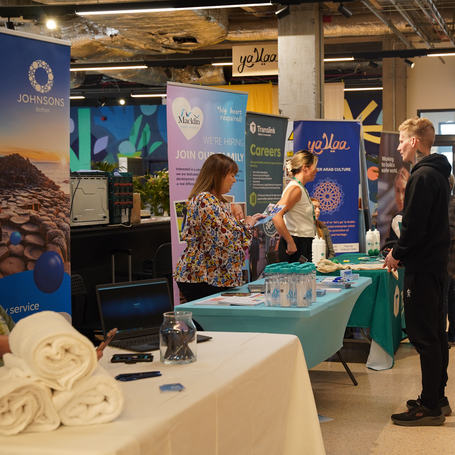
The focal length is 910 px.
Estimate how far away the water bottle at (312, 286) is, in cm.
504.6
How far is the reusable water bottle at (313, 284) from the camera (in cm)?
504.6
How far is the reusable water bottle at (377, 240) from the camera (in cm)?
907.9
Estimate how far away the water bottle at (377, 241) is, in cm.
907.9
